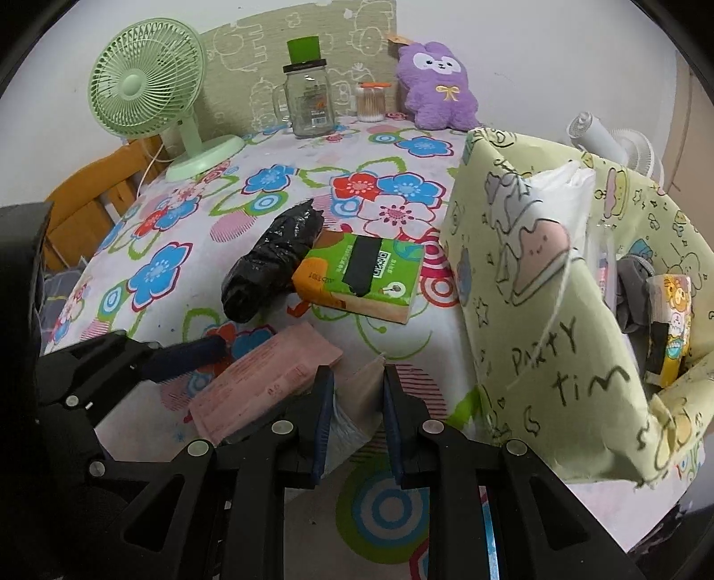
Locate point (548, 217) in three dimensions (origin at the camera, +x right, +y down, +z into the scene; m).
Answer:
(0.057, -0.026, 0.064)

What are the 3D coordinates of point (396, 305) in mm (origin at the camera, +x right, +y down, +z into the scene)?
(22, 0, 147)

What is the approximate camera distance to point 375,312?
15.9 centimetres

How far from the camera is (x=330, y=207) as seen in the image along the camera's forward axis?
0.812 ft

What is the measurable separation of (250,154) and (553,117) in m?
0.737

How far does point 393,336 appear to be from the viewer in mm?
160

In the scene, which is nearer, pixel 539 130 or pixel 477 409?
pixel 477 409

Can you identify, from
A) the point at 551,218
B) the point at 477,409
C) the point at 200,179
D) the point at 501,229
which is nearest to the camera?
the point at 551,218

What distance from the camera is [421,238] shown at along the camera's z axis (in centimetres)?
20.9

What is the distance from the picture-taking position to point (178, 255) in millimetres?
236

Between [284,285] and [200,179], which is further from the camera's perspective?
[200,179]

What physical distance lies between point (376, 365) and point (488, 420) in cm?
5.9

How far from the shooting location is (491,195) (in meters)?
0.095

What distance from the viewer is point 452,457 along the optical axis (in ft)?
0.209

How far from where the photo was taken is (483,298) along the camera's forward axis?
114mm

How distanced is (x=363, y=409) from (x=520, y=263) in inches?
3.42

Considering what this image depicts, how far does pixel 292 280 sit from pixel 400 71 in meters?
0.471

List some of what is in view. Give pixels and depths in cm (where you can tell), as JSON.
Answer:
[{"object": "glass jar", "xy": [309, 103]}, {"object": "yellow-green fabric bag", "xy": [535, 312], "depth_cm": 6.8}, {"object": "purple plush", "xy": [437, 84], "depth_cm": 33.9}, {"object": "cartoon-printed pack", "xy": [672, 330]}, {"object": "green fan", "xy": [143, 80]}, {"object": "thin white pack", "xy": [357, 401], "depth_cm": 11.4}]
